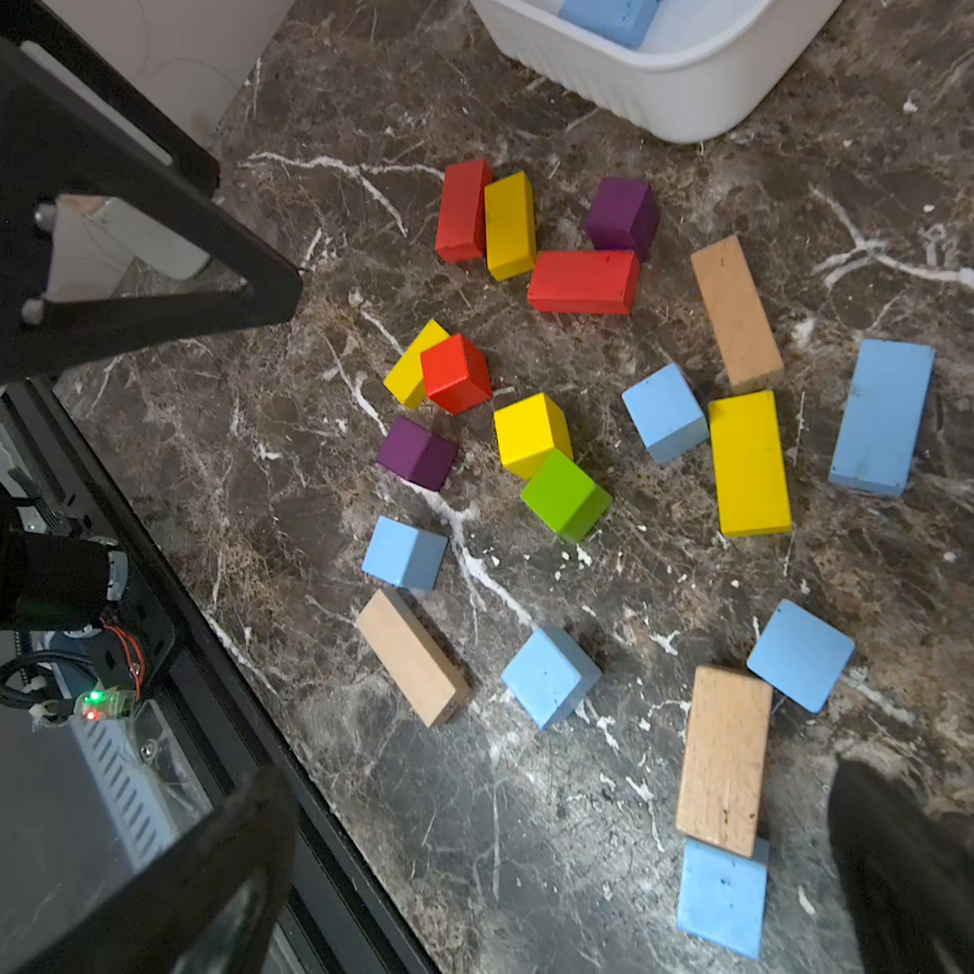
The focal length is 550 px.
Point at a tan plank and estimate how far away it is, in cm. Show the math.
Position in the image: (727, 721)
Edges: (685, 755), (763, 765)
Span in the image = √((763 - 685)² + (765 - 755)²) = 79 px
Physical span ≈ 2.9 cm
Distance = focal length × physical span / span in the image = 550 × 2.9 / 79 = 20.2 cm
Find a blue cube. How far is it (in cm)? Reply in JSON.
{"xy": [549, 678], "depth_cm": 24.7}
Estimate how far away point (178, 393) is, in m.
0.45
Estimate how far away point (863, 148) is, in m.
0.28
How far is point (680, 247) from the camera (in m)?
0.31
